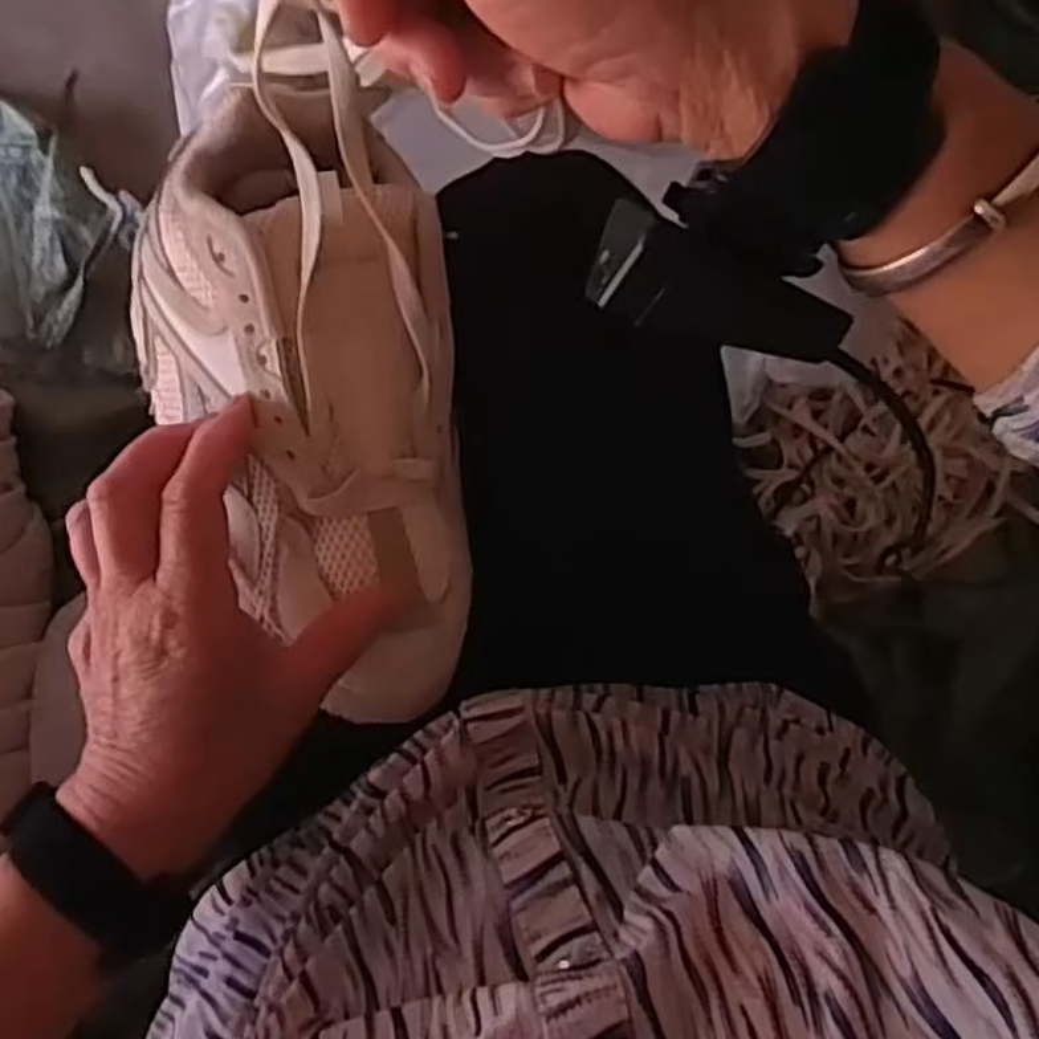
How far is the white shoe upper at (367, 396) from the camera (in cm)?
36.8
